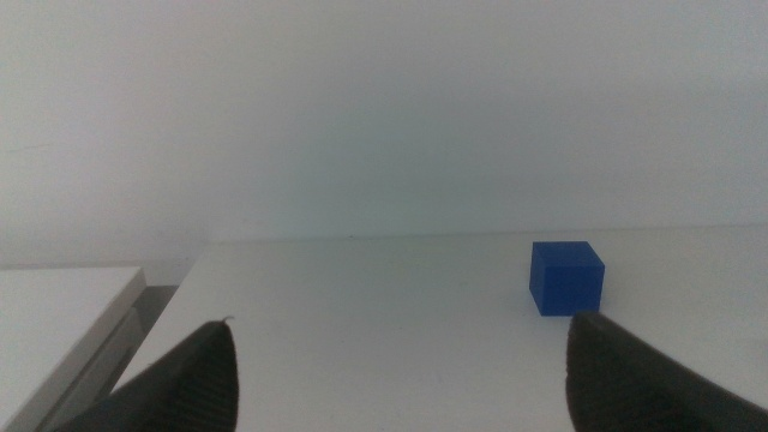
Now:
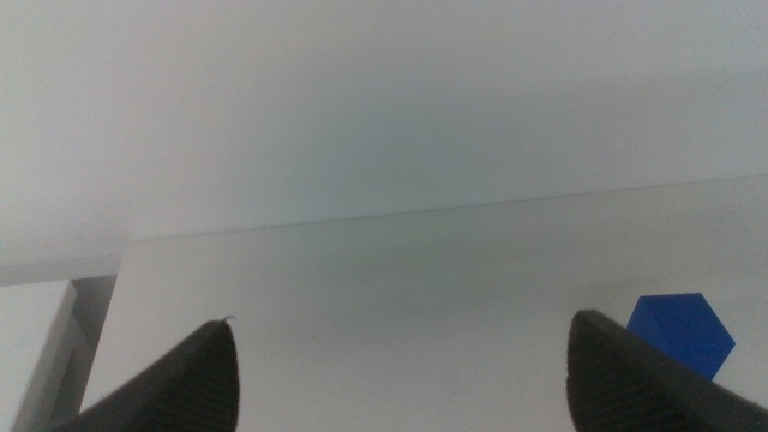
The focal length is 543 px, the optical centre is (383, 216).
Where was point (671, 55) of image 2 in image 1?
out of view
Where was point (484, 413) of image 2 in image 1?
hidden
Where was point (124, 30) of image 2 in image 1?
out of view
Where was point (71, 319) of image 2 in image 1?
[133, 307]
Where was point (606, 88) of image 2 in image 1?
[742, 86]
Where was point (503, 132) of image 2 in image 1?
[623, 135]
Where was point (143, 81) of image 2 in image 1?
[248, 54]
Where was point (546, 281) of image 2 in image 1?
[692, 295]
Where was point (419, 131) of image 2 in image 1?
[526, 128]
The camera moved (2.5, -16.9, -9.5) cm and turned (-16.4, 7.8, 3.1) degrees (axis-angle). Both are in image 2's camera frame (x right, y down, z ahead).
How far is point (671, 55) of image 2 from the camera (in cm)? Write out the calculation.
Same point in image 1: out of view, so can't triangulate
Depth by eye ≈ 64.8 cm
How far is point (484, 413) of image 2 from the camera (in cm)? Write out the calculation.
Same point in image 1: hidden, so can't triangulate
Depth by eye ≈ 51.0 cm
